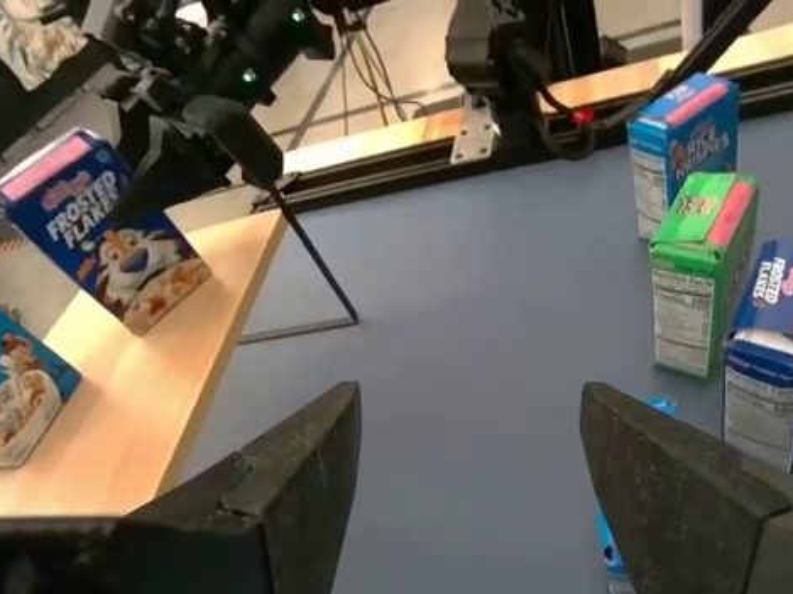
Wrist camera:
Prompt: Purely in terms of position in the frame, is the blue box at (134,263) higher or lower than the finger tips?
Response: Higher.

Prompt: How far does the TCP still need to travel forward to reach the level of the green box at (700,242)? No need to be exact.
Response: 20 centimeters.

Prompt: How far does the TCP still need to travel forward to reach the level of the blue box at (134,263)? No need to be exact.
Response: 26 centimeters.

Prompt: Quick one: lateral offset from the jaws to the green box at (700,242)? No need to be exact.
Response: Right by 14 centimeters.

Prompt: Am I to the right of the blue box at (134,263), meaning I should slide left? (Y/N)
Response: Y.

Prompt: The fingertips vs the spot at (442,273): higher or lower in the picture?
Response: Lower.

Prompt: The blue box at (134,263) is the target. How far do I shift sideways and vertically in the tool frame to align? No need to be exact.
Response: Left by 21 centimeters, down by 4 centimeters.

